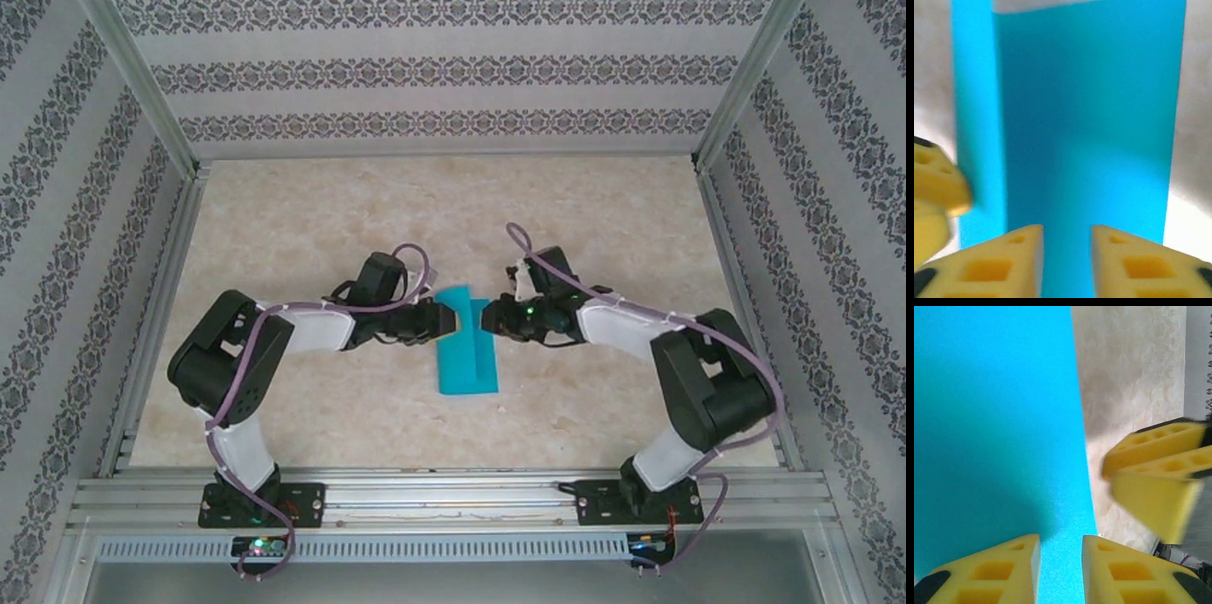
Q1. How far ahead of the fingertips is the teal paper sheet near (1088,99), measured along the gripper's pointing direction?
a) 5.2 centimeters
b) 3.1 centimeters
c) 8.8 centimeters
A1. a)

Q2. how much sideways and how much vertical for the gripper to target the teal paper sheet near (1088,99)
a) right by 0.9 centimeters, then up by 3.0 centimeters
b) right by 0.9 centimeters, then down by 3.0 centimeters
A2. a)

